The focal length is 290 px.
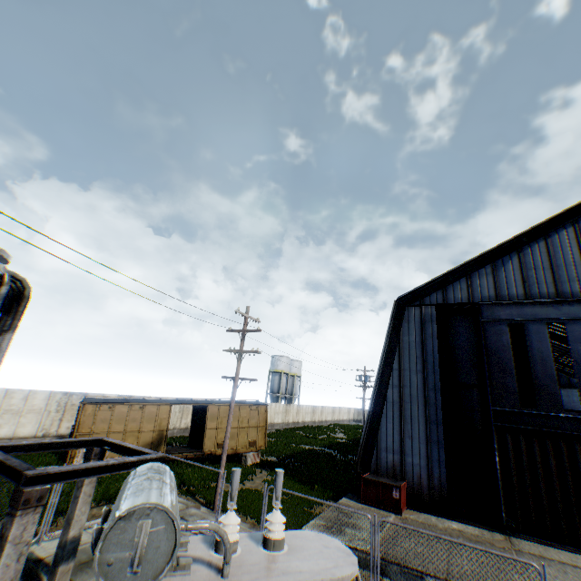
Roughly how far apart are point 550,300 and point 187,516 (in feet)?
64.5

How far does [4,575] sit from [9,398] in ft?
66.7

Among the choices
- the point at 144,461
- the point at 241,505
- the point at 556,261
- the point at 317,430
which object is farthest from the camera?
the point at 317,430

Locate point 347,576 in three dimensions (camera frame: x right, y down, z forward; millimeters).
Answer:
(767, 3860, 3928)

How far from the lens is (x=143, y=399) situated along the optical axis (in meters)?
20.1

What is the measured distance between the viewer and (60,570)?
6.17 metres

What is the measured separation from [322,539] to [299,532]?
42 cm

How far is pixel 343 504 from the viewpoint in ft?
45.6

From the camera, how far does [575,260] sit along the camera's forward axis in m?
14.9

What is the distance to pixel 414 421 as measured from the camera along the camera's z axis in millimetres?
15805

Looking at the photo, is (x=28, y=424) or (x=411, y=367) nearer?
(x=411, y=367)

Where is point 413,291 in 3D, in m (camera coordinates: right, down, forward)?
(7.62, 0.08, 18.00)

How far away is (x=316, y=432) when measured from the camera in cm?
4509

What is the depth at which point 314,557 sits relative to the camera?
167 inches

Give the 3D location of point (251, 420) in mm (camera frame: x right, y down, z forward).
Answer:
(-3053, 10307, 22984)

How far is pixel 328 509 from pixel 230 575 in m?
11.5

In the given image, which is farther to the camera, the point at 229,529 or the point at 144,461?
the point at 144,461

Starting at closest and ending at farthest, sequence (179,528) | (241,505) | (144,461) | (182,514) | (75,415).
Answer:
(179,528), (144,461), (182,514), (241,505), (75,415)

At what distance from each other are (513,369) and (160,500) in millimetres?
16875

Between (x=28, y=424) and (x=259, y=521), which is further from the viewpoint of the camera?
(x=28, y=424)

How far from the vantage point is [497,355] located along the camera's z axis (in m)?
14.9

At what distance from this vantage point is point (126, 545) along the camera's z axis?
3.04m

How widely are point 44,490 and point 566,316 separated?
1984cm
